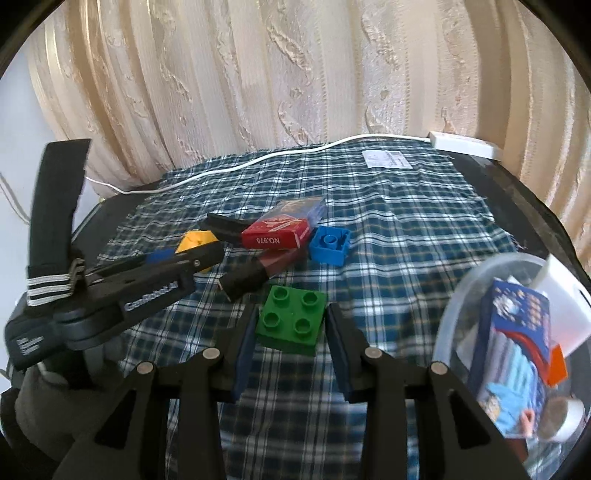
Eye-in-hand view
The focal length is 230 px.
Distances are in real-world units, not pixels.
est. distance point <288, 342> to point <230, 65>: 443 millimetres
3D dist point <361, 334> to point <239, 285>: 131 millimetres
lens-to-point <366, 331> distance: 160 millimetres
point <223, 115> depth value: 391 millimetres
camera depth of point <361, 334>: 91 millimetres
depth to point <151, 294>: 95 millimetres
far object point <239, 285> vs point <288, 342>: Point <239, 285>
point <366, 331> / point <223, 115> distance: 458 millimetres
